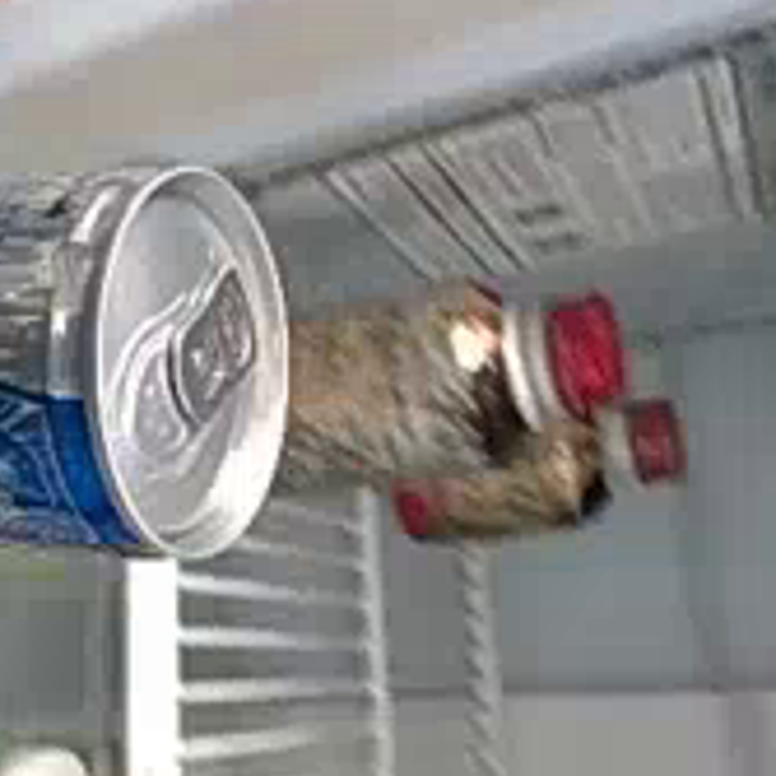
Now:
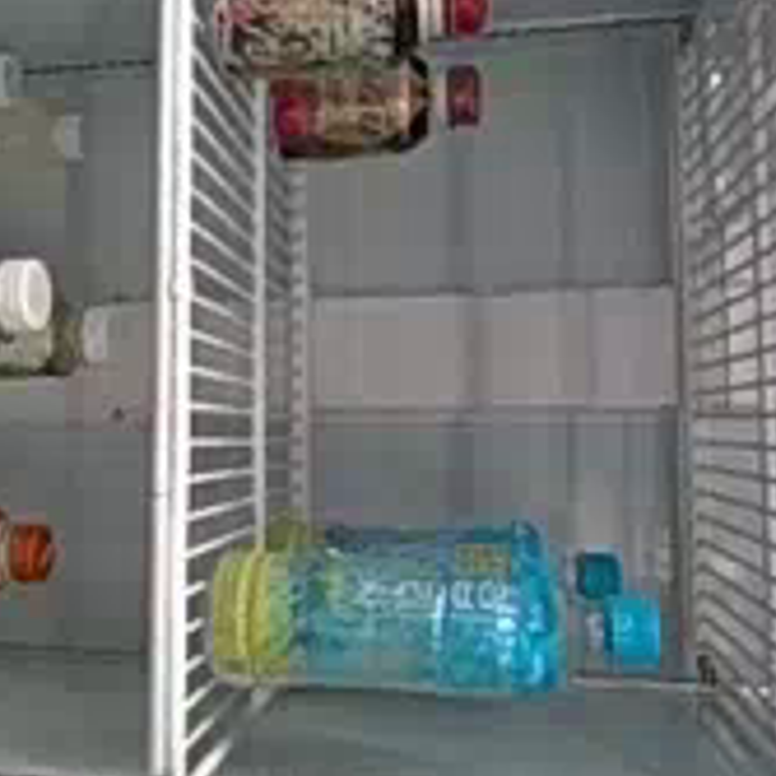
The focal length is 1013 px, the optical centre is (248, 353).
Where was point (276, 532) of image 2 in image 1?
out of view
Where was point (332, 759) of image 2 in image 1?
out of view
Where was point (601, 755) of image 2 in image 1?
out of view
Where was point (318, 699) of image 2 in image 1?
out of view
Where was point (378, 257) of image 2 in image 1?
[594, 634]
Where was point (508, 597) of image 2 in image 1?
out of view
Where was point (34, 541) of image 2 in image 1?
out of view
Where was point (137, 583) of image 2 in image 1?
out of view
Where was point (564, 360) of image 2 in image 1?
out of view
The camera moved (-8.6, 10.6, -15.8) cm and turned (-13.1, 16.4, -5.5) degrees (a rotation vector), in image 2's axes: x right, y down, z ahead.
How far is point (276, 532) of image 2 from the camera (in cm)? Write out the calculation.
In image 1: out of view, so can't triangulate
Estimated depth ~ 60.5 cm
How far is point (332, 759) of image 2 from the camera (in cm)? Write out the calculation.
In image 1: out of view, so can't triangulate
Estimated depth ~ 53.4 cm
